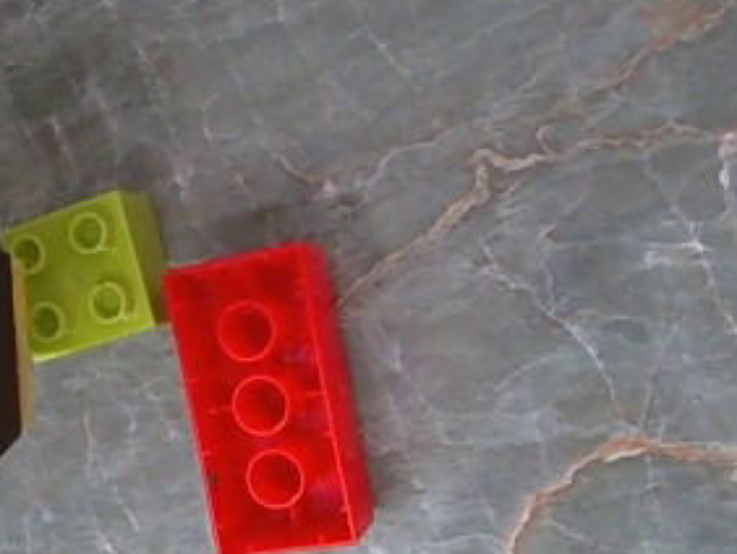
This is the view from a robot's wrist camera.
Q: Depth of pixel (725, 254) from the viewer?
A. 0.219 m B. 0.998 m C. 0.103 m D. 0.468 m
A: A
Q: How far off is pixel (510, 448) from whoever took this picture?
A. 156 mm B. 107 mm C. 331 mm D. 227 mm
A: D
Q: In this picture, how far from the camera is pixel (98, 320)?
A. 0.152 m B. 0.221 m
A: B
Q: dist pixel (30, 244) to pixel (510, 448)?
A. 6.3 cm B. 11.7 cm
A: B
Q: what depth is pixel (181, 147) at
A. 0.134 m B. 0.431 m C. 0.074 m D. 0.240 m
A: D
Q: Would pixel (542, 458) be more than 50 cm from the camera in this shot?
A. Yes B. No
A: B
